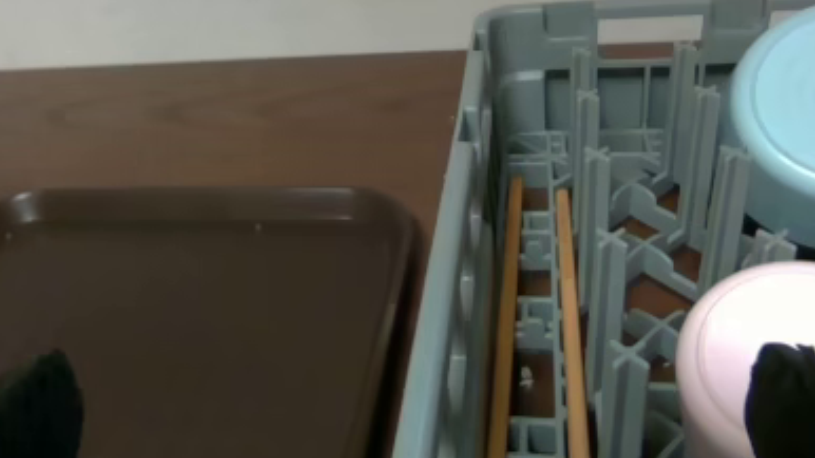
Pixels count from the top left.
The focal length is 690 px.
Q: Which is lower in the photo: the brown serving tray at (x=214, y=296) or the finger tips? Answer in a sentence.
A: In the photo, the finger tips appear lower than the brown serving tray at (x=214, y=296).
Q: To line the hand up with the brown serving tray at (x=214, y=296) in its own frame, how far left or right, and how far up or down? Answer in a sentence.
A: Aligning the claw with the brown serving tray at (x=214, y=296) in gripper coordinates takes 0.101 metres left and 0.151 metres down.
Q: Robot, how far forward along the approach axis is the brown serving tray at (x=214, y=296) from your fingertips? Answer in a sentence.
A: In the gripper's forward direction, the gap from the tips to the brown serving tray at (x=214, y=296) measures 0.234 metres.
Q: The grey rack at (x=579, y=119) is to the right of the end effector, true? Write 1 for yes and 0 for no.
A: 1
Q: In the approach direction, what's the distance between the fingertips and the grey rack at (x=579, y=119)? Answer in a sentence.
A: Counting only the direction the gripper points, the grey rack at (x=579, y=119) is ahead of the jaw tips by 0.289 metres.
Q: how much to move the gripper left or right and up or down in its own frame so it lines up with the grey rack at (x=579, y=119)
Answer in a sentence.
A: The sideways and vertical offset from the gripper's axis to the grey rack at (x=579, y=119) is 0.101 metres right and 0.069 metres down.
